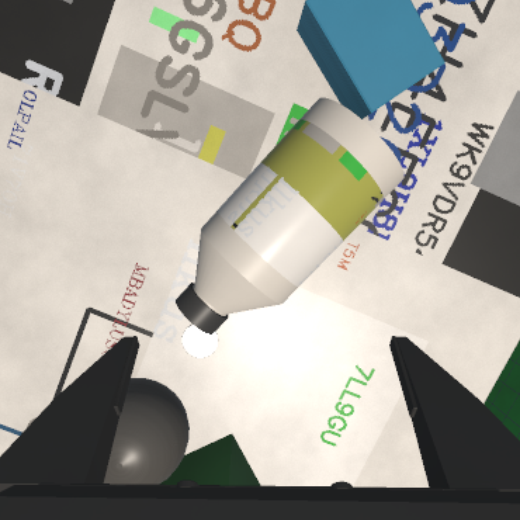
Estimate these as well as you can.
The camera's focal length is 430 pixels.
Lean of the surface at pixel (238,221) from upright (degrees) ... 51 degrees
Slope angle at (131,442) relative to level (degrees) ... 24 degrees
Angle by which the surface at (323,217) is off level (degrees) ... 19 degrees
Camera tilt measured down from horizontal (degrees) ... 82 degrees
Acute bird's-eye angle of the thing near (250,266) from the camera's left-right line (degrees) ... 47 degrees
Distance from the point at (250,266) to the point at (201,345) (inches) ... 3.7 inches
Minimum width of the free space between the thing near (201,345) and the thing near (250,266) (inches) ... 0.7 inches
